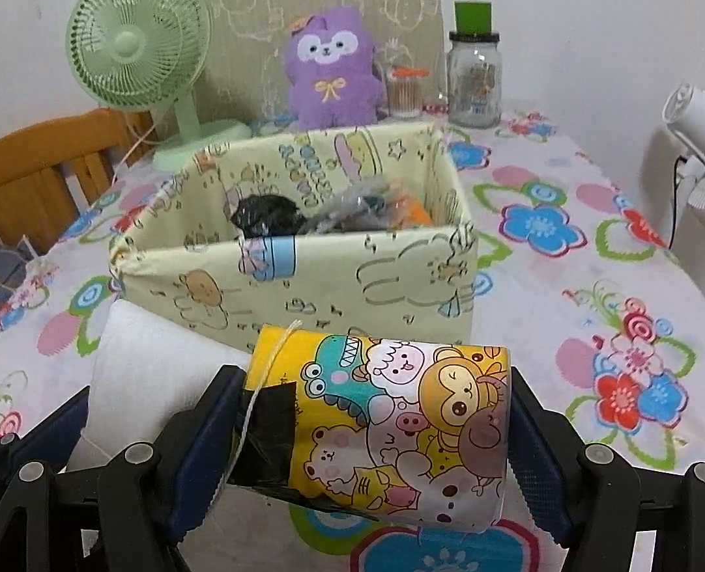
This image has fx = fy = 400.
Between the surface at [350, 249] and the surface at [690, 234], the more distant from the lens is the surface at [690, 234].
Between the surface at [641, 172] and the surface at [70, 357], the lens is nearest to the surface at [70, 357].
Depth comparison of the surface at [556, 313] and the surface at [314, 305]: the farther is the surface at [556, 313].
